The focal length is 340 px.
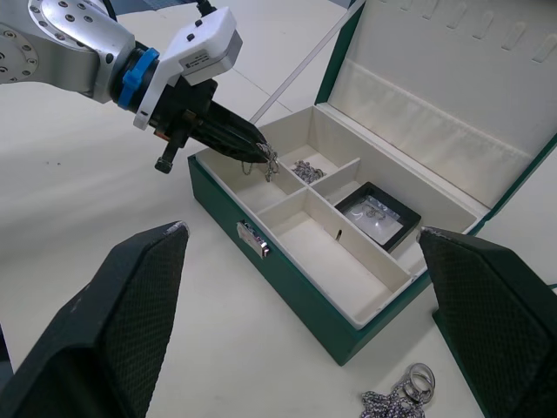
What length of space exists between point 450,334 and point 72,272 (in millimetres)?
312

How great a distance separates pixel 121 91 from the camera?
0.857ft

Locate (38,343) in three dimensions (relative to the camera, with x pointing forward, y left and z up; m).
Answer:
(0.055, 0.039, -0.022)

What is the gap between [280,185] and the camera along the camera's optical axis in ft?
1.224

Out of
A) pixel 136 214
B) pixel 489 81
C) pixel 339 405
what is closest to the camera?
pixel 339 405

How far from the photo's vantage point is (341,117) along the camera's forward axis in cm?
38.2

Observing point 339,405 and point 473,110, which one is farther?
point 473,110

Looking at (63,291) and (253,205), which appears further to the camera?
(253,205)

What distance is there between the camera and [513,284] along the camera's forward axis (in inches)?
2.64

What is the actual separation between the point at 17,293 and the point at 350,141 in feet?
1.124

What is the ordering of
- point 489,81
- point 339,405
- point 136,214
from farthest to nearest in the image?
point 136,214 → point 489,81 → point 339,405

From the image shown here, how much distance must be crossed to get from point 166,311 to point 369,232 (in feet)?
0.907

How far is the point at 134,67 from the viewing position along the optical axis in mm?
256

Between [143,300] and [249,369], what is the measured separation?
212 millimetres

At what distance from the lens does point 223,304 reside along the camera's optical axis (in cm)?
28.8

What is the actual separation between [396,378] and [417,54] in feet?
0.941

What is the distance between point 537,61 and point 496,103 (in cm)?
3.8

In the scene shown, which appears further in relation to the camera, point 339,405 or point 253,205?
point 253,205

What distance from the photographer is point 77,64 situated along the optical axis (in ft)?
0.798

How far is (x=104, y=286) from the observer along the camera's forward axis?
0.209 feet

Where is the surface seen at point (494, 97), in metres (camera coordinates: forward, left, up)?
(0.280, -0.182, 0.092)

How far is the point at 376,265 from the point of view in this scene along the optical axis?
11.86 inches

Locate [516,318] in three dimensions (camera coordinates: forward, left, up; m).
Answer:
(0.064, -0.046, -0.021)
